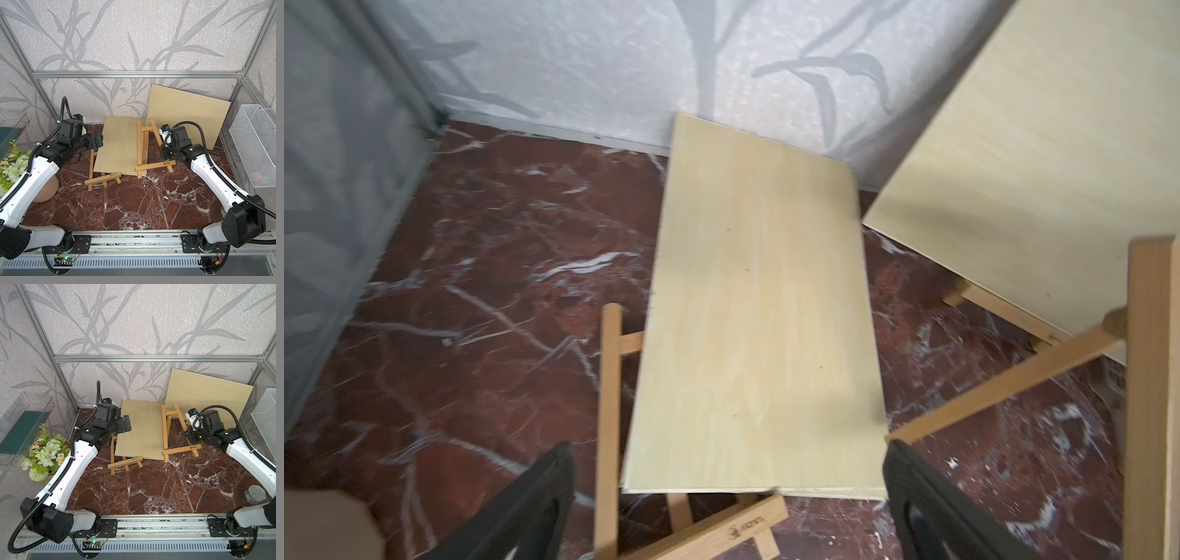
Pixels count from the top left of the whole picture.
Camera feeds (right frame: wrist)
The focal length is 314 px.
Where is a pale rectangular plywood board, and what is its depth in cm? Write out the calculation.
Location: (758, 315)
Edges: (753, 491), (763, 138)
Apparent span = sqrt((763 - 753)**2 + (491 - 138)**2) = 353 px
Real span ~ 44.7 cm
Depth = focal length * real span / apparent span = 314 * 44.7 / 353 = 39.8 cm
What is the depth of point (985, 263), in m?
0.435
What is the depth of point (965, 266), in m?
0.445
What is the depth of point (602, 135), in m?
0.496
